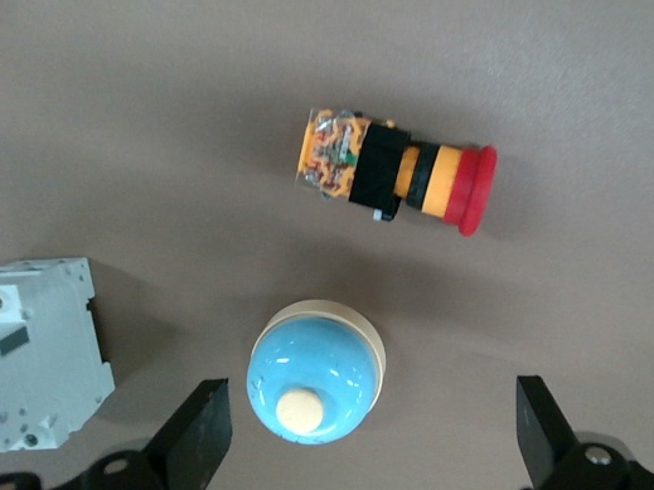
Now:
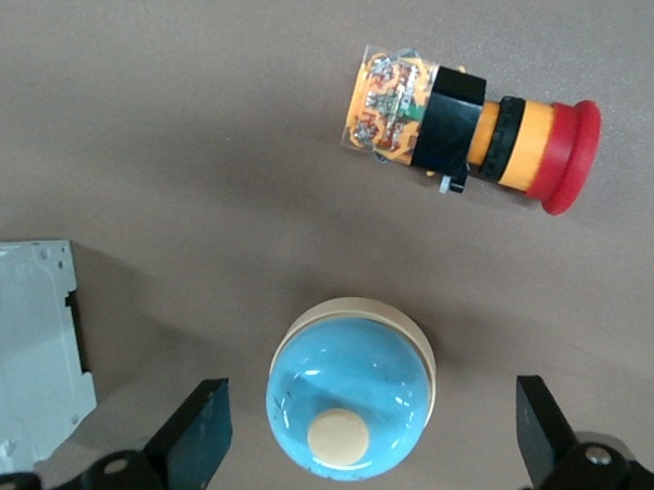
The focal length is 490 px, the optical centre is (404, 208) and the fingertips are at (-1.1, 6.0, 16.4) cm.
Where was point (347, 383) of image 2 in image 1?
[308, 369]
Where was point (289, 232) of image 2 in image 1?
[261, 249]
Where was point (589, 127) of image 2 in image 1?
[485, 169]
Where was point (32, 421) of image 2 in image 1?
[65, 401]
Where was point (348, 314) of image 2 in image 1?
[310, 314]
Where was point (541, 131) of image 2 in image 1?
[449, 173]
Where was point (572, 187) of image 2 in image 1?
[475, 215]
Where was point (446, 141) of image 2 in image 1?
[375, 183]
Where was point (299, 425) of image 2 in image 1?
[271, 401]
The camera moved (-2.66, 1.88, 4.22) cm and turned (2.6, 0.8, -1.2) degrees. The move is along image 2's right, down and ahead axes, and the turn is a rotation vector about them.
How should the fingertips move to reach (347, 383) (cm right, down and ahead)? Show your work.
In image 1: (308, 369)
Lens distortion: small
Corrected for the turn = (308, 369) rotated by (-2.6, -0.8, 1.2) degrees = (296, 392)
Disparity in x = 296 - 347 = -51 px
Pixels from centre = 296 - 404 = -108 px
Depth = (focal length * move right - pixels from centre * move ahead) / disparity = (490 * (-2.66) - (-108) * 4.22) / (-51) = (-1303.4 - (-455.76)) / (-51) = -847.64 / (-51) = 16.6 cm
Right of the camera = (x - centre x) * depth / focal length = (347 - 404) * 16.6 / 490 = -1.9 cm
Down from the camera = (y - centre y) * depth / focal length = (383 - 208) * 16.6 / 490 = 5.9 cm
Offset = (right, down, depth) - fingertips = (-1.9, 5.9, 16.6) - (-1.1, 6.0, 16.4) = (-0.8, -0.1, 0.2) cm
Would the fingertips close on that exact spot? yes
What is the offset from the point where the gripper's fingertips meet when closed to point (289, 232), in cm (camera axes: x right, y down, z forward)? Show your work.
In image 1: (261, 249)
Lens distortion: small
Corrected for the turn = (261, 249) rotated by (-2.6, -0.8, 1.2) degrees = (252, 269)
Disparity in x = 252 - 289 = -37 px
Pixels from centre = 252 - 404 = -152 px
Depth = (focal length * move right - pixels from centre * move ahead) / disparity = (490 * (-2.66) - (-152) * 4.22) / (-37) = (-1303.4 - (-641.44)) / (-37) = -661.96 / (-37) = 17.9 cm
Right of the camera = (x - centre x) * depth / focal length = (289 - 404) * 17.9 / 490 = -4.2 cm
Down from the camera = (y - centre y) * depth / focal length = (232 - 208) * 17.9 / 490 = 0.9 cm
Offset = (right, down, depth) - fingertips = (-4.2, 0.9, 17.9) - (-1.1, 6.0, 16.4) = (-3.1, -5.1, 1.5) cm
Would the fingertips close on that exact spot? no
